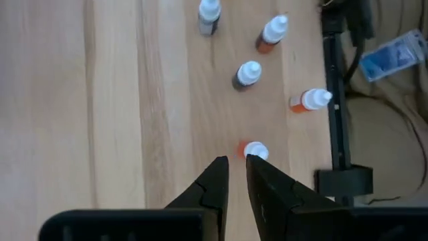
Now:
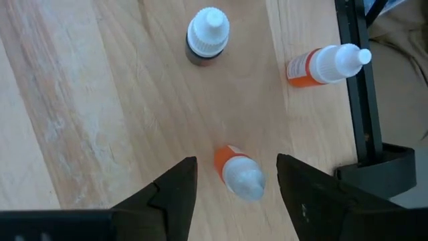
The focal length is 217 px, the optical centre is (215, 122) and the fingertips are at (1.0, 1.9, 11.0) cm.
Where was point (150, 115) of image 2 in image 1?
[206, 119]
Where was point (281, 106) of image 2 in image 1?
[284, 123]
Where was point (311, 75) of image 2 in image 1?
[302, 104]
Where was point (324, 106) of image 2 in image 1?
[312, 127]
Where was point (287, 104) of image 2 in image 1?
[288, 122]
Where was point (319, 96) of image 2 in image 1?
[309, 121]
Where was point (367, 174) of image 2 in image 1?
[335, 178]
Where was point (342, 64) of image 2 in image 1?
[317, 99]
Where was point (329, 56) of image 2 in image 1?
[311, 94]
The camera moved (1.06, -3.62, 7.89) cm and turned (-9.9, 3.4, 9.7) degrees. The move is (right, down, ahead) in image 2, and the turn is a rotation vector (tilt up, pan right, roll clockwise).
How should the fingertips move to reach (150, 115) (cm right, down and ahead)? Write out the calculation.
Same point in image 1: (206, 119)
Lens distortion: small
Corrected for the turn = (206, 119) rotated by (9.9, -3.4, -9.7) degrees = (189, 84)
Parallax in x = 189 - 150 = 39 px
Pixels from centre = 189 - 215 = -26 px
Depth = (focal length * move right - pixels from centre * move ahead) / parallax = (217 * 1.06 - (-26) * 7.89) / 39 = (230.02 - (-205.14)) / 39 = 435.16 / 39 = 11.2 cm
Right of the camera = (x - centre x) * depth / focal length = (150 - 215) * 11.2 / 217 = -3.4 cm
Down from the camera = (y - centre y) * depth / focal length = (115 - 122) * 11.2 / 217 = -0.4 cm
Offset = (right, down, depth) - fingertips = (-3.4, -0.4, 11.2) - (1.0, 1.9, 11.0) = (-4.4, -2.3, 0.2) cm
Would closing now pinch that exact spot? no
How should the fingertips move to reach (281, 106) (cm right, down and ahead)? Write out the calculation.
Same point in image 1: (284, 123)
Lens distortion: small
Corrected for the turn = (284, 123) rotated by (9.9, -3.4, -9.7) degrees = (267, 75)
Parallax in y = 75 - 106 = -31 px
Pixels from centre = 75 - 122 = -47 px
Depth = (focal length * move down - pixels from centre * move ahead) / parallax = (217 * (-3.62) - (-47) * 7.89) / (-31) = (-785.54 - (-370.83)) / (-31) = -414.71 / (-31) = 13.4 cm
Right of the camera = (x - centre x) * depth / focal length = (281 - 215) * 13.4 / 217 = 4.1 cm
Down from the camera = (y - centre y) * depth / focal length = (106 - 122) * 13.4 / 217 = -1.0 cm
Offset = (right, down, depth) - fingertips = (4.1, -1.0, 13.4) - (1.0, 1.9, 11.0) = (3.1, -2.9, 2.4) cm
Would closing now pinch that exact spot? no
